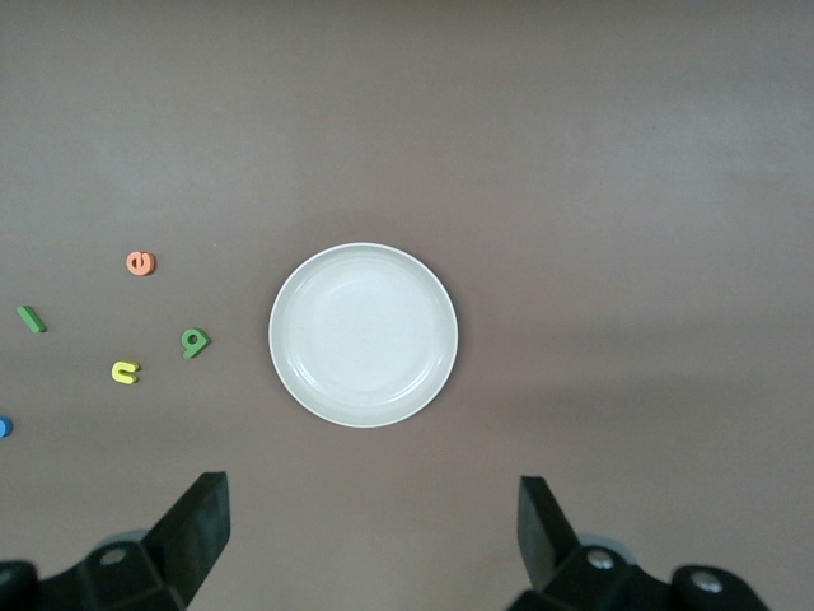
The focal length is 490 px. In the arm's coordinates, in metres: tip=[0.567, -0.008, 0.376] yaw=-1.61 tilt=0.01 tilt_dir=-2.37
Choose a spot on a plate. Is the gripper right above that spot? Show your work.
Plate: pixel (363, 325)
Spot straight below the gripper: (394, 320)
Gap right in the image: about -0.034 m
Gap up in the image: about -0.005 m
Image right, in the arm's axes = (cos(yaw), sin(yaw)) = (cos(-1.61), sin(-1.61)) = (-0.039, -0.999)
Image up, in the arm's axes = (-sin(yaw), cos(yaw)) = (0.999, -0.039)
Move = gap right * image right + gap up * image up = -0.034 * (-0.039, -0.999) + (-0.005) * (0.999, -0.039) = (-0.004, 0.034) m
Goal = tip + move = (0.567, -0.008) + (-0.004, 0.034) = (0.563, 0.026) m
Length of the move = sqrt((-0.004)^2 + 0.034^2) = 0.034 m
Lined up (within 0.02 m)? 0.034 >= 0.02, so no
